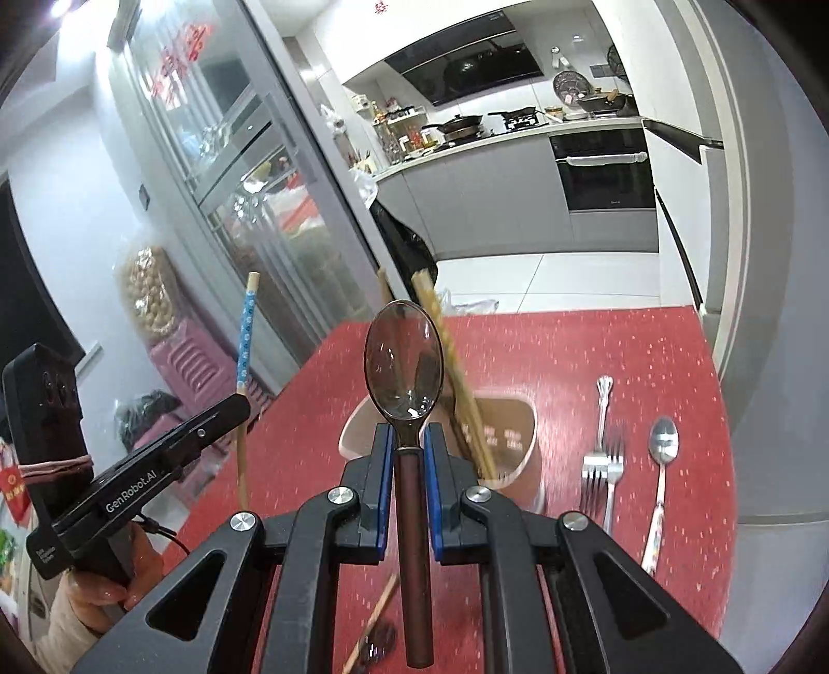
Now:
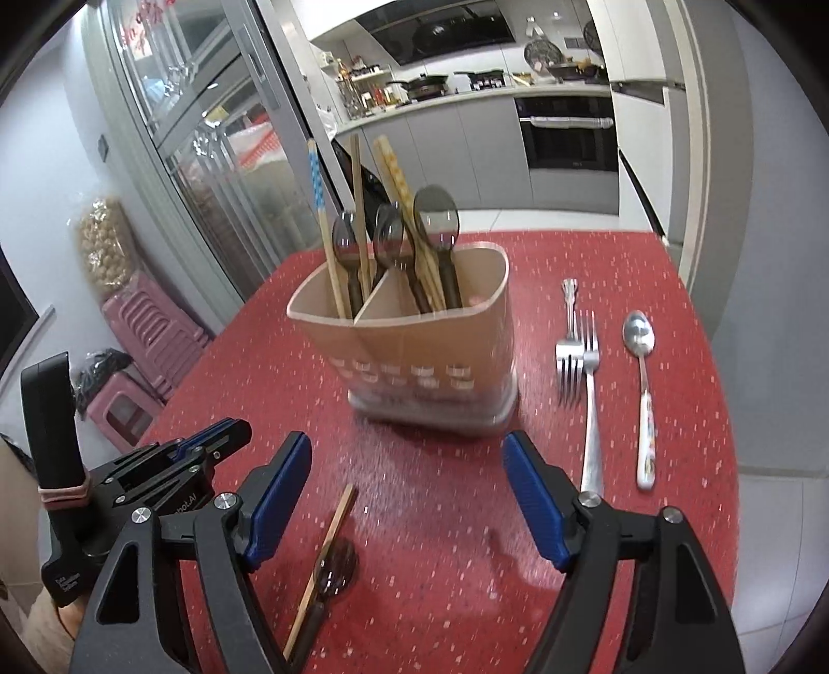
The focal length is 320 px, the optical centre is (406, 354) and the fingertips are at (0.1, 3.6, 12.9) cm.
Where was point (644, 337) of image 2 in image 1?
[668, 447]
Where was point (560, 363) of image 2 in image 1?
[585, 473]
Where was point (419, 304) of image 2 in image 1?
[461, 447]
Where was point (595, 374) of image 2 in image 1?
[617, 485]
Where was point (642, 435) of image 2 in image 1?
[648, 547]
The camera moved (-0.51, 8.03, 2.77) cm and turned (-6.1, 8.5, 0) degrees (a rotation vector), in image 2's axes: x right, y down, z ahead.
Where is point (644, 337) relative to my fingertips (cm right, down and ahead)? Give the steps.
Same point in image 1: (668, 447)
Lens distortion: too large to triangulate
Depth by eye: about 24.7 cm
Right of the camera: about 23.3 cm
Down from the camera: about -1.7 cm
From the fingertips = (right, down, depth) - fingertips = (23.3, -1.7, 24.7) - (0.1, 3.6, 12.9) = (23.2, -5.3, 11.8) cm
Is that point where the fingertips would close? no
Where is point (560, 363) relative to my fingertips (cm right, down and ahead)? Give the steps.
Same point in image 1: (585, 473)
Lens distortion: too large to triangulate
Depth by eye: about 25.6 cm
Right of the camera: about 13.5 cm
Down from the camera: about 0.8 cm
From the fingertips = (right, down, depth) - fingertips = (13.5, 0.8, 25.6) - (0.1, 3.6, 12.9) = (13.4, -2.8, 12.7) cm
Is that point where the fingertips would close? no
